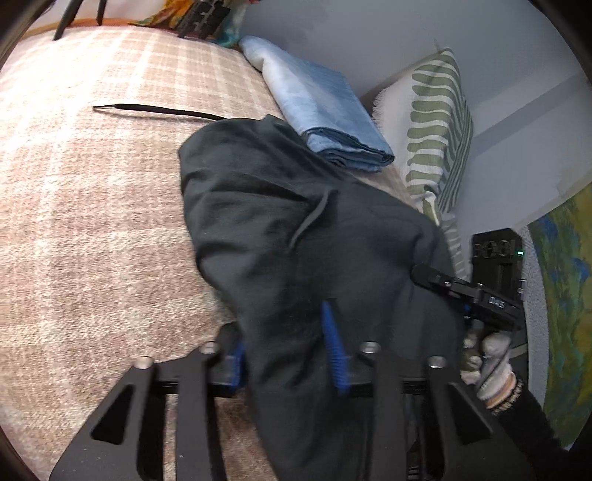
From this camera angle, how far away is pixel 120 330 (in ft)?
0.252

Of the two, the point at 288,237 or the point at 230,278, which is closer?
the point at 230,278

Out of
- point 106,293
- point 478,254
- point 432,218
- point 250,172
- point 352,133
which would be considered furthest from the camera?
point 432,218

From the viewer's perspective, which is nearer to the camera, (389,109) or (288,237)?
(288,237)

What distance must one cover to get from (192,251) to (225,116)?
137 millimetres

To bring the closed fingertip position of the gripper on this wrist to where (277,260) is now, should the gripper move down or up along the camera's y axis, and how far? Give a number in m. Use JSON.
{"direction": "up", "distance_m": 0.026}

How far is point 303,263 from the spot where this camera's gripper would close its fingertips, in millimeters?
28

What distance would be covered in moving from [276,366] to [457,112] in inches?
31.80

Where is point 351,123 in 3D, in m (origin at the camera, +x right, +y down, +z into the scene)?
(0.088, -0.190, 0.309)

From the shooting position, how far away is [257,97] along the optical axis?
0.755 feet

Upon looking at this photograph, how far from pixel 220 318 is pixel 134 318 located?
47mm

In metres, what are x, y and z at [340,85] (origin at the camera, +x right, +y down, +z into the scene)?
(0.090, -0.313, 0.357)

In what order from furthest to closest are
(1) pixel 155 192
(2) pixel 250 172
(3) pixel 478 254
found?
(3) pixel 478 254 > (2) pixel 250 172 > (1) pixel 155 192

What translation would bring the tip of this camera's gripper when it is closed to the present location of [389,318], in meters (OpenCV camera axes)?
(0.076, 0.023, 0.032)

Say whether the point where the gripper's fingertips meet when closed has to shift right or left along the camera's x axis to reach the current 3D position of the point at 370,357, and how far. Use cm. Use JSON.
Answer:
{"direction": "right", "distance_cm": 2.8}

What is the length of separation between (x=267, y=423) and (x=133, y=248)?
0.378ft

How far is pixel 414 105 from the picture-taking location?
465 mm

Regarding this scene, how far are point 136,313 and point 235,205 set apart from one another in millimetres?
83

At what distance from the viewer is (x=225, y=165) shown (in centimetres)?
13.8

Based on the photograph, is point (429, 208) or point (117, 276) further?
point (429, 208)

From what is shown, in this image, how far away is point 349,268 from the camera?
167mm

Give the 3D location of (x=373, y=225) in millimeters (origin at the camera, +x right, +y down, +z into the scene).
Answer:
(69, -18, 190)

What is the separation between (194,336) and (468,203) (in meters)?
1.450

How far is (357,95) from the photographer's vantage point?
1.746ft

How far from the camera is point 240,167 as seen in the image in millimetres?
145

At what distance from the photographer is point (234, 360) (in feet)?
0.255

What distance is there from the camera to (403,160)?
0.528 metres
